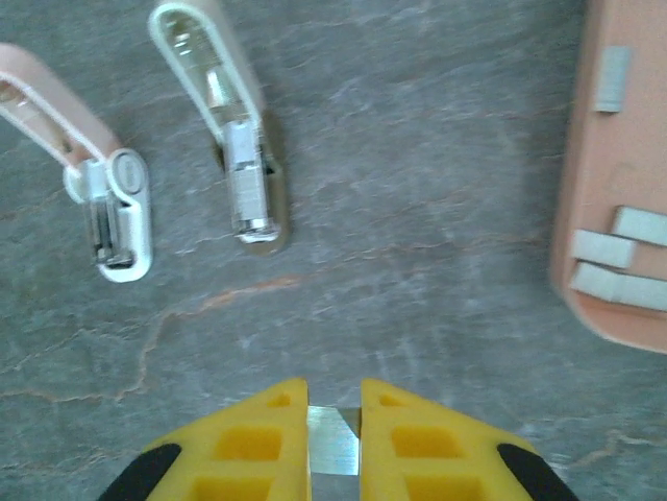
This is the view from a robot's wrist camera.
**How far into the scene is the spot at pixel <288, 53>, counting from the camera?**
19.9 cm

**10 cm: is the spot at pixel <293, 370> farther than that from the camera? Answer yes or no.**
Yes

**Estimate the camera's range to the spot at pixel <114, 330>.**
21.9 cm

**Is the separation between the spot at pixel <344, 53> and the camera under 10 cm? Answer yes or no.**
No

